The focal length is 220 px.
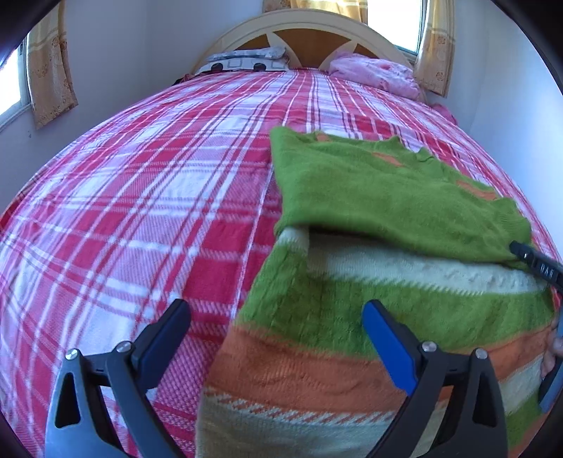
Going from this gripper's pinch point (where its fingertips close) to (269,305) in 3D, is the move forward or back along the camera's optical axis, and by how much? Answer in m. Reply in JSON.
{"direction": "back", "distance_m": 0.031}

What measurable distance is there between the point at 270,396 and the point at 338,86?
0.952 meters

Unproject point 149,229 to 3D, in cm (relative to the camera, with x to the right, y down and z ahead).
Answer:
(-10.1, -0.9, 15.4)

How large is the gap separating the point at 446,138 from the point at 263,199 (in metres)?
0.574

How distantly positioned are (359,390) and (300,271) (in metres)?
0.069

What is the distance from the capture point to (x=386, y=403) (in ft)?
0.227

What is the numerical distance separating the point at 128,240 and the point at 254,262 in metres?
0.106

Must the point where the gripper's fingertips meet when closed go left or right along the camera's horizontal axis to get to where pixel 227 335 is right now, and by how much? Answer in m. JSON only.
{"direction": "left", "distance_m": 0.022}

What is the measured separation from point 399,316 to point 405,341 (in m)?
0.040

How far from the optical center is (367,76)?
0.866m

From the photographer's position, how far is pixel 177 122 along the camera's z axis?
1.063 ft

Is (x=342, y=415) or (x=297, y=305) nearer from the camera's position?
(x=342, y=415)

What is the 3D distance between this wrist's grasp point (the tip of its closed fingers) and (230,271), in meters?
0.032

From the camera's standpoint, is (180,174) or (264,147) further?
(264,147)

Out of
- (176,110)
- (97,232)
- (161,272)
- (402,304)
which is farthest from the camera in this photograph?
(176,110)

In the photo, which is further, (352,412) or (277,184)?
(277,184)

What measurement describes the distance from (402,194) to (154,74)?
2.094 m

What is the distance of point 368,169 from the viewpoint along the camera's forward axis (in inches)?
7.55

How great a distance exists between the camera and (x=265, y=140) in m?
0.260

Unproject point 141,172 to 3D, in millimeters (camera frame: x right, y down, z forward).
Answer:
(-160, -83, 216)

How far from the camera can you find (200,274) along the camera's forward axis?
12.9cm

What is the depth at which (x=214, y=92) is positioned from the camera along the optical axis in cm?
51.8

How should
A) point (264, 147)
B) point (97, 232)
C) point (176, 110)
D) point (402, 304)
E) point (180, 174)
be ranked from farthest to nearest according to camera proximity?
point (176, 110)
point (264, 147)
point (180, 174)
point (97, 232)
point (402, 304)

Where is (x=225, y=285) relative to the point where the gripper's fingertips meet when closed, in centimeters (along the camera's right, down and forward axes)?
(-2.9, -0.8, -0.5)

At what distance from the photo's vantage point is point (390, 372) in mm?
68

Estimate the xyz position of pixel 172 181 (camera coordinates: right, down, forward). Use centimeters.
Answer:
(-10.5, -6.2, 19.9)

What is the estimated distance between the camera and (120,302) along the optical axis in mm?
110
